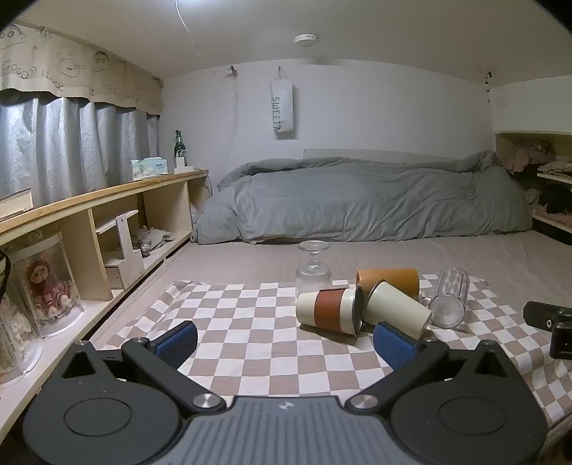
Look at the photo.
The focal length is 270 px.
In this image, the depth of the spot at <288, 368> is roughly 36.8cm.
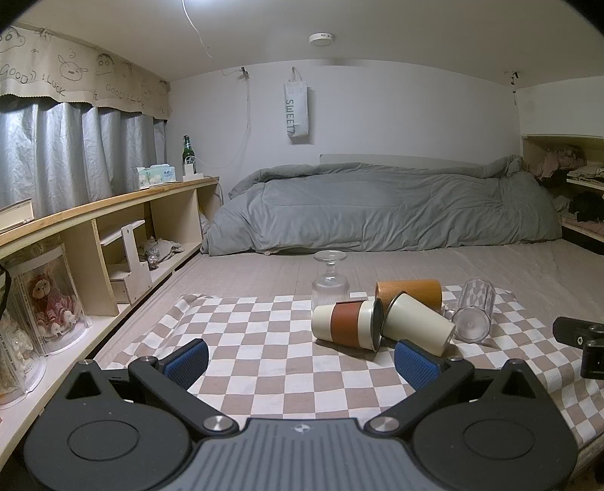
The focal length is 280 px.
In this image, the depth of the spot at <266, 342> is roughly 47.1cm.
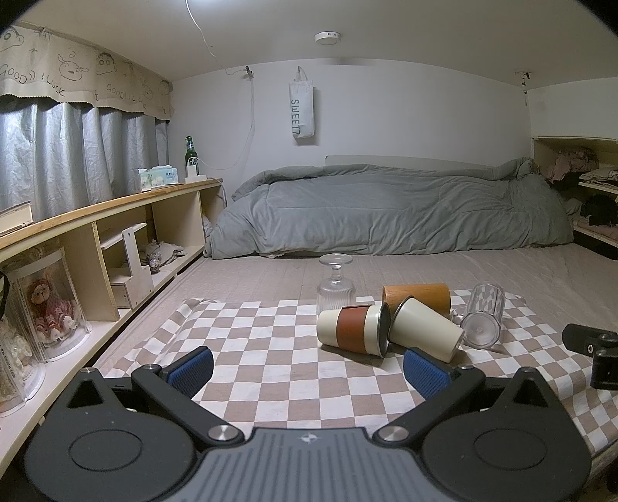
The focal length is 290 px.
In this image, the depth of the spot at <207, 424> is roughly 6.5cm.
